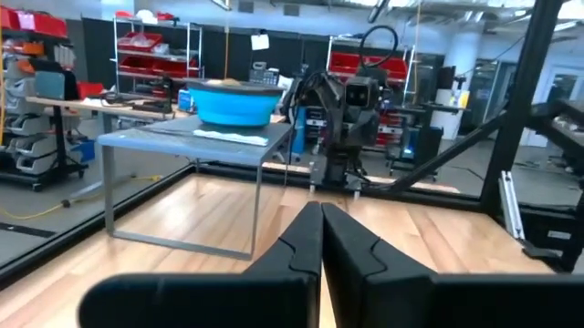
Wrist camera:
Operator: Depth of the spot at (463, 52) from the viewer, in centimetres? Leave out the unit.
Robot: 417.5
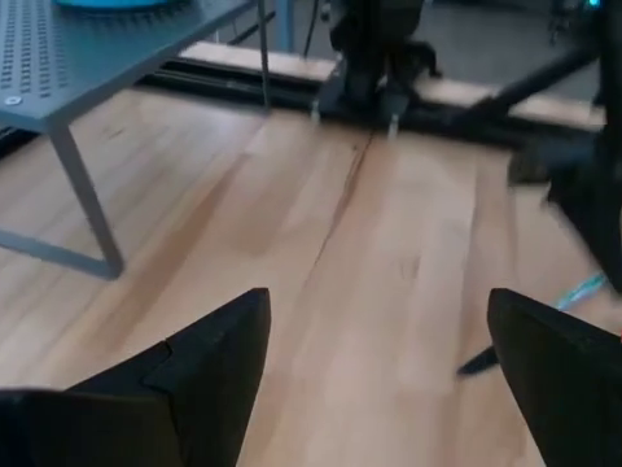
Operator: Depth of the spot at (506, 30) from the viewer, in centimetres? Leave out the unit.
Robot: 316.9
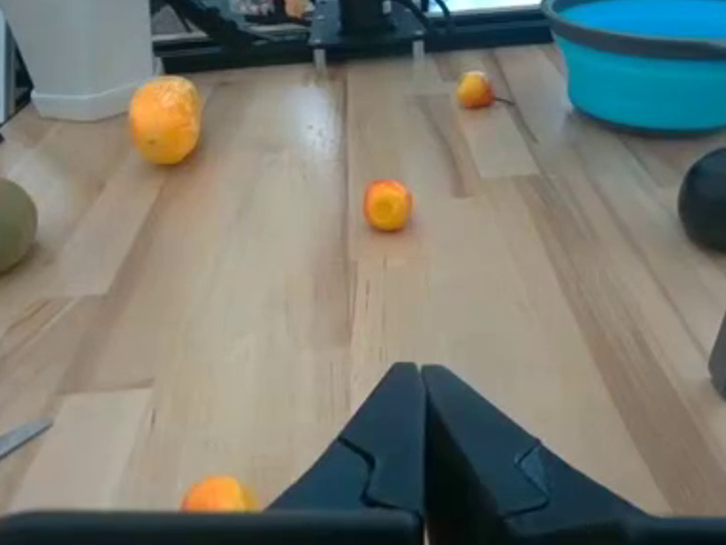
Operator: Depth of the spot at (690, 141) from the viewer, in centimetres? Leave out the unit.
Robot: 45.3
